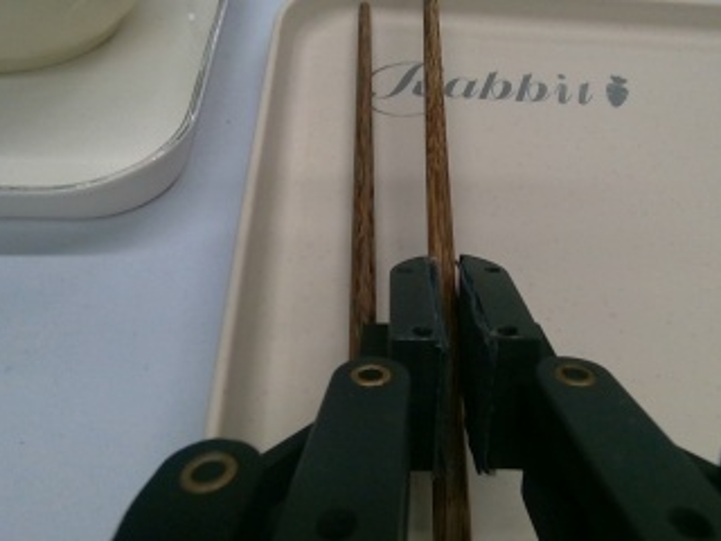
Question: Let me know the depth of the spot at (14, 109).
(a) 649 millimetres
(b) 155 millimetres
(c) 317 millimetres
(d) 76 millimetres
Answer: b

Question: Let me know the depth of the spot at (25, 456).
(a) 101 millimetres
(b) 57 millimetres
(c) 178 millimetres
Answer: a

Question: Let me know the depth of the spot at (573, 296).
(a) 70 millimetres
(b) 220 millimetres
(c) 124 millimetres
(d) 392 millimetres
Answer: c

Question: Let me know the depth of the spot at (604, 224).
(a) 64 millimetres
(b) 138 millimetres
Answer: b

